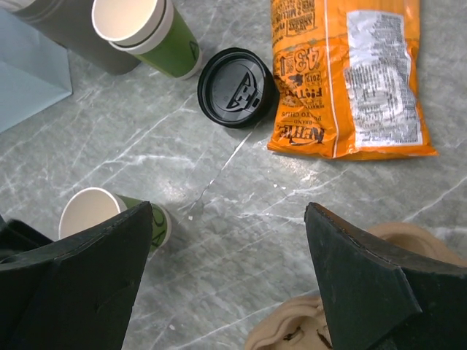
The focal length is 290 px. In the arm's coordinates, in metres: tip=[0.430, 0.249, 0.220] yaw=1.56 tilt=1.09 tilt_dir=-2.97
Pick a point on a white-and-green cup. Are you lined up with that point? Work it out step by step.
White-and-green cup: at (93, 205)
Where the gripper would land if it went straight down: (295, 219)
Error right in the picture ≈ -0.209 m
Error up in the picture ≈ 0.014 m
Picture right, in the arm's axes = (cos(yaw), sin(yaw)) = (cos(1.56), sin(1.56)) = (0.011, 1.000)
Picture up, in the arm's axes = (-sin(yaw), cos(yaw)) = (-1.000, 0.011)
Move = error right · picture right + error up · picture up = -0.209 · (0.011, 1.000) + 0.014 · (-1.000, 0.011) = (-0.016, -0.209) m
New position = tip + move = (0.430, 0.249) + (-0.016, -0.209) = (0.414, 0.040) m
Length of the move = √((-0.016)² + (-0.209)²) = 0.210 m
Lined up (within 0.02 m)? 0.210 ≥ 0.02, so no
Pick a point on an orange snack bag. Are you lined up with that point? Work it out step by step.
Orange snack bag: at (344, 73)
Where the gripper would land if it went straight down: (295, 219)
Error right in the picture ≈ 0.065 m
Error up in the picture ≈ 0.152 m
Picture right, in the arm's axes = (cos(yaw), sin(yaw)) = (cos(1.56), sin(1.56)) = (0.011, 1.000)
Picture up, in the arm's axes = (-sin(yaw), cos(yaw)) = (-1.000, 0.011)
Move = error right · picture right + error up · picture up = 0.065 · (0.011, 1.000) + 0.152 · (-1.000, 0.011) = (-0.151, 0.067) m
New position = tip + move = (0.430, 0.249) + (-0.151, 0.067) = (0.279, 0.316) m
Length of the move = √((-0.151)² + 0.067²) = 0.165 m
Lined up (within 0.02 m)? 0.165 ≥ 0.02, so no
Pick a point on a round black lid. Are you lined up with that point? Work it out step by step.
Round black lid: at (237, 90)
Where the gripper would land if it went straight down: (295, 219)
Error right in the picture ≈ -0.059 m
Error up in the picture ≈ 0.154 m
Picture right, in the arm's axes = (cos(yaw), sin(yaw)) = (cos(1.56), sin(1.56)) = (0.011, 1.000)
Picture up, in the arm's axes = (-sin(yaw), cos(yaw)) = (-1.000, 0.011)
Move = error right · picture right + error up · picture up = -0.059 · (0.011, 1.000) + 0.154 · (-1.000, 0.011) = (-0.155, -0.057) m
New position = tip + move = (0.430, 0.249) + (-0.155, -0.057) = (0.275, 0.192) m
Length of the move = √((-0.155)² + (-0.057)²) = 0.165 m
Lined up (within 0.02 m)? 0.165 ≥ 0.02, so no
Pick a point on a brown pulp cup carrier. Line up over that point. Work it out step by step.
Brown pulp cup carrier: at (295, 327)
Where the gripper would land if it went straight down: (295, 219)
Error right in the picture ≈ 0.003 m
Error up in the picture ≈ -0.109 m
Picture right, in the arm's axes = (cos(yaw), sin(yaw)) = (cos(1.56), sin(1.56)) = (0.011, 1.000)
Picture up, in the arm's axes = (-sin(yaw), cos(yaw)) = (-1.000, 0.011)
Move = error right · picture right + error up · picture up = 0.003 · (0.011, 1.000) + (-0.109) · (-1.000, 0.011) = (0.109, 0.002) m
New position = tip + move = (0.430, 0.249) + (0.109, 0.002) = (0.539, 0.251) m
Length of the move = √(0.109² + 0.002²) = 0.109 m
Lined up to begin with (within 0.02 m)? 0.109 ≥ 0.02, so no
